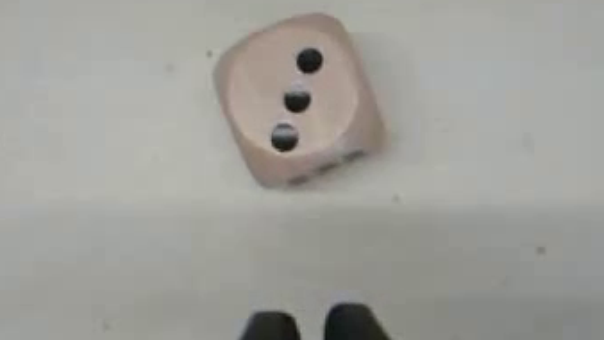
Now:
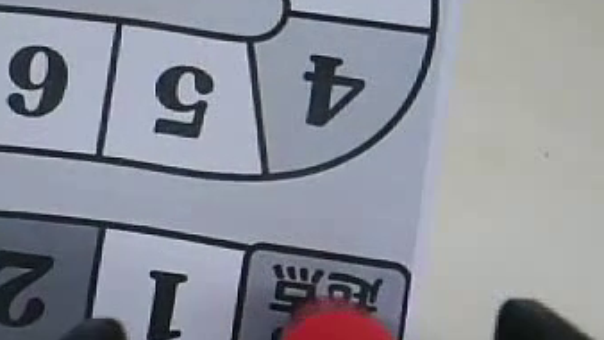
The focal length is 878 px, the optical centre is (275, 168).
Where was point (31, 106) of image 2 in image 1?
out of view
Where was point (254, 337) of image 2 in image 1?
out of view
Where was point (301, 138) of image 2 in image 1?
out of view
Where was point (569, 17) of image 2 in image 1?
out of view
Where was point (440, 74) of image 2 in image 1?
out of view
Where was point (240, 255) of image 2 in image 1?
out of view
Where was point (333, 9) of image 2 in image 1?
out of view
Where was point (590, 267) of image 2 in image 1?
out of view
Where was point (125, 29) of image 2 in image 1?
out of view
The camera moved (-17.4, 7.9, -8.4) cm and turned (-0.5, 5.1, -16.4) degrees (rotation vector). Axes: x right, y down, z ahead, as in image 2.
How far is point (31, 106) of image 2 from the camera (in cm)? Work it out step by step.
Match in image 1: out of view, so can't triangulate
Estimated depth ~ 28.5 cm
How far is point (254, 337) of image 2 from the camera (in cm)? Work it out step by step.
Match in image 1: out of view, so can't triangulate
Estimated depth ~ 27.7 cm
